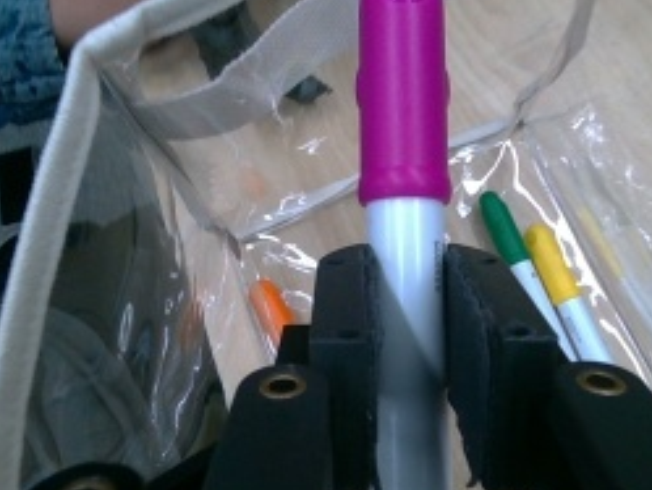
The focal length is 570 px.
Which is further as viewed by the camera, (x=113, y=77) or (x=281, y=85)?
(x=281, y=85)

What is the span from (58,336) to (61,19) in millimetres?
197

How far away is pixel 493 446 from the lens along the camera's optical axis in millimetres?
73

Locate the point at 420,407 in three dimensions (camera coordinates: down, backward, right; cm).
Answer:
(2.7, -9.3, 1.6)

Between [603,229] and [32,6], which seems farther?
[32,6]

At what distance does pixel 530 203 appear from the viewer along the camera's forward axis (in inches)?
13.18

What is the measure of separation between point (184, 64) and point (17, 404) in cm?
30.5

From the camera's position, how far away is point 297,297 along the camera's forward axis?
33.0 centimetres

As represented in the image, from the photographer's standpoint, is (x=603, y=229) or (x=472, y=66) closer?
(x=603, y=229)

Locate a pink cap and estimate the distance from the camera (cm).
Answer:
(404, 161), 10.3 cm

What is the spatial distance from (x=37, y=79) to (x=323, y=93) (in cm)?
18.0

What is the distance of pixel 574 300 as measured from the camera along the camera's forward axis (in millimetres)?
299

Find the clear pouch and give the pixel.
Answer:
(51,184)

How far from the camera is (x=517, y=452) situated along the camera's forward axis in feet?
0.240

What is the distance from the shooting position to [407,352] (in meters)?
0.096

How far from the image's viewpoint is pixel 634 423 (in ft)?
0.195

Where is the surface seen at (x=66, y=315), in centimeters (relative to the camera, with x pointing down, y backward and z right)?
(4.8, -39.3, -17.5)

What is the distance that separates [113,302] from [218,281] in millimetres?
86

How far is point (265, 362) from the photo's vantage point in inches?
12.58
